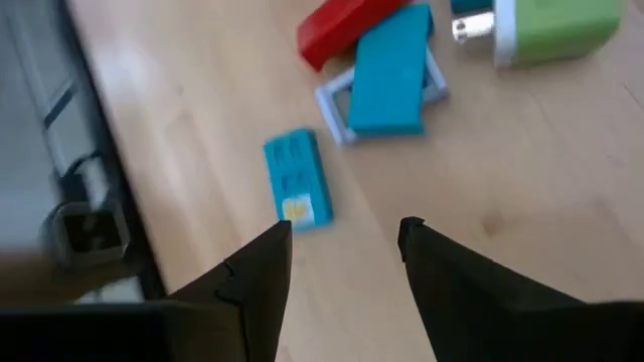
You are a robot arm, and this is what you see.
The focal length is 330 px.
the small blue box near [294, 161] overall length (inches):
2.2
